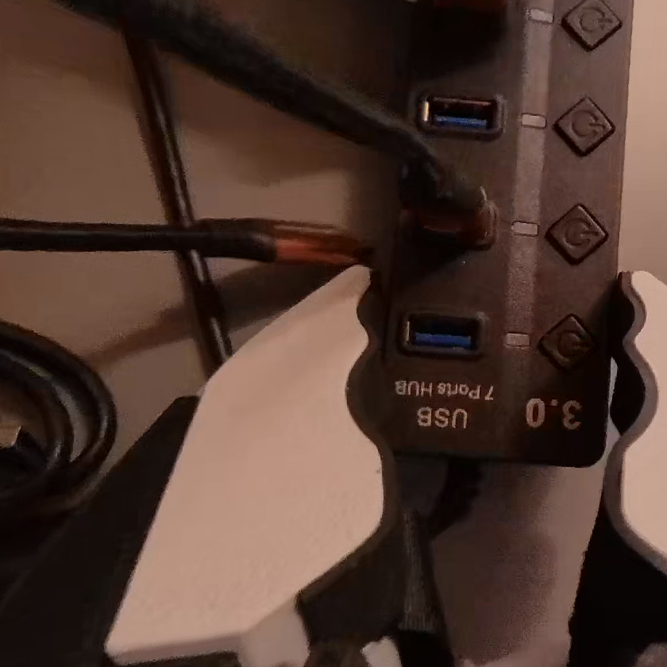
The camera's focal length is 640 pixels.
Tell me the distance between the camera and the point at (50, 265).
0.157 metres

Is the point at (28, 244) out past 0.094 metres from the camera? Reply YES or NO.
YES

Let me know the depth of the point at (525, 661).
0.148 metres

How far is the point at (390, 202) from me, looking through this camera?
0.151 metres

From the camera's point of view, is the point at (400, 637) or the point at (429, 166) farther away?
The point at (400, 637)

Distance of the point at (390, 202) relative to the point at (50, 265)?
0.073 metres

